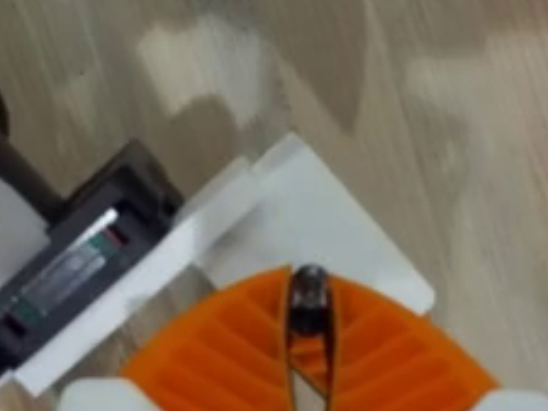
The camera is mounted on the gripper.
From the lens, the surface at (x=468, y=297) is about 15 in away.
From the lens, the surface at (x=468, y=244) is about 15 in away.
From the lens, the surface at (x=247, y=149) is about 15 in away.
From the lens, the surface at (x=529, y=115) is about 14 in away.
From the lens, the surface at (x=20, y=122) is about 15 in away.
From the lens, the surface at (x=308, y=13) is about 14 in away.
